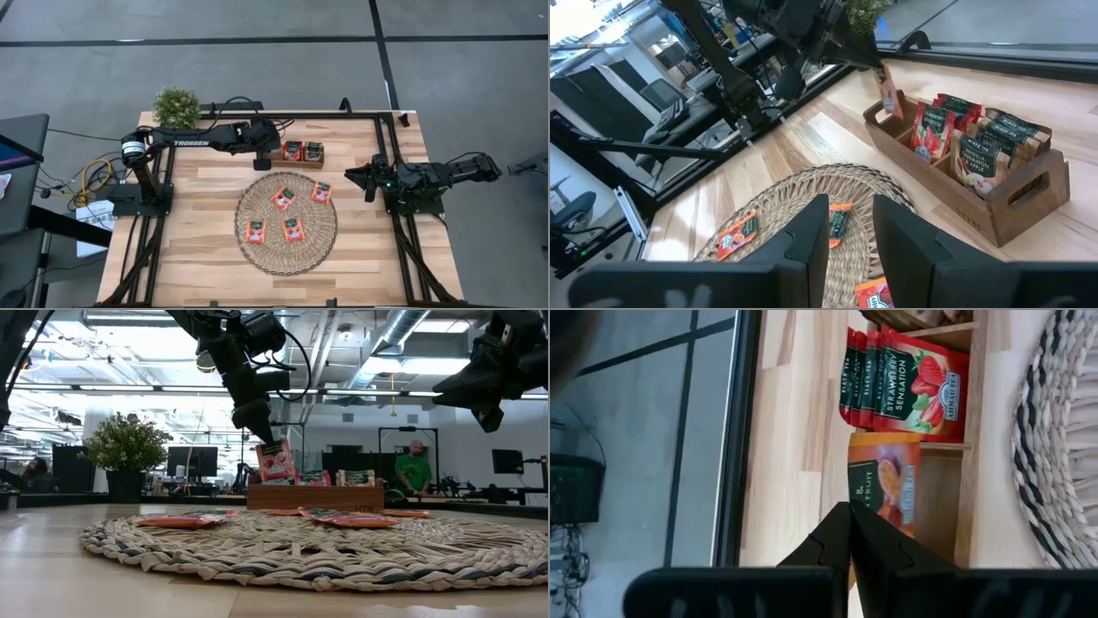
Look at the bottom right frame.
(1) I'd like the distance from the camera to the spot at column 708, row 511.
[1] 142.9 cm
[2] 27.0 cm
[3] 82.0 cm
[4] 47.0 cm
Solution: 1
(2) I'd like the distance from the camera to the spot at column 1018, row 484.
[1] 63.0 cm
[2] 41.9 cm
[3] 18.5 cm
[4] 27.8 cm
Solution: 3
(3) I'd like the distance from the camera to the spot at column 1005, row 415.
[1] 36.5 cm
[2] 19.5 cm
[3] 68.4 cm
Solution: 2
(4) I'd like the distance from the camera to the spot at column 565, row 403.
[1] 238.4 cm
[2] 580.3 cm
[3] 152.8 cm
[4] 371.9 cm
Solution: 1
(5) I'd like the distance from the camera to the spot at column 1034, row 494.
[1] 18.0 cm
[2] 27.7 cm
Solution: 1
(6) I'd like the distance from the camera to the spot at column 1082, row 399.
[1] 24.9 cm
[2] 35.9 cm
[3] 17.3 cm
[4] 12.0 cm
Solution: 3
